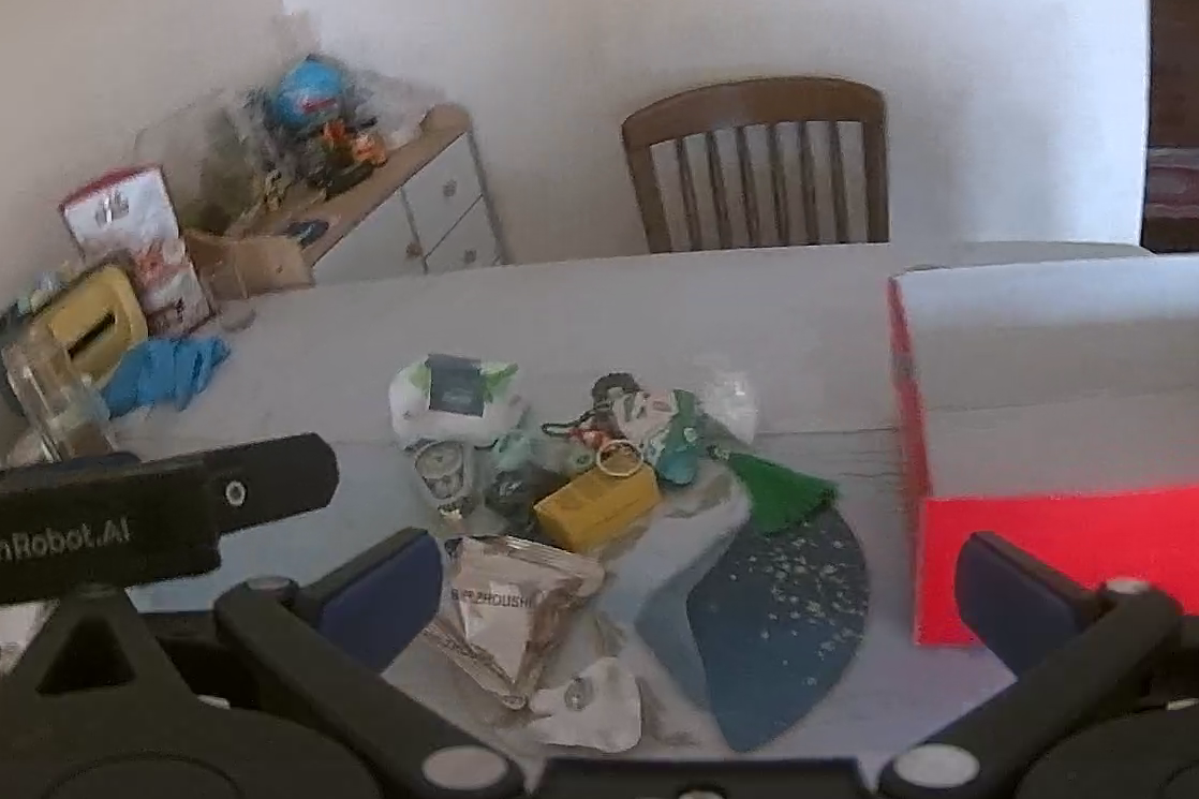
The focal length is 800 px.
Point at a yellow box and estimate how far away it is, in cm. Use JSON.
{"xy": [592, 508], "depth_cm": 48.7}
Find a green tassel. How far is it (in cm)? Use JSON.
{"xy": [783, 499], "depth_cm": 50.7}
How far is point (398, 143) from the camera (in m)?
1.37
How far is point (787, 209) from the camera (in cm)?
145.2
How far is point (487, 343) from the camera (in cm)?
74.7
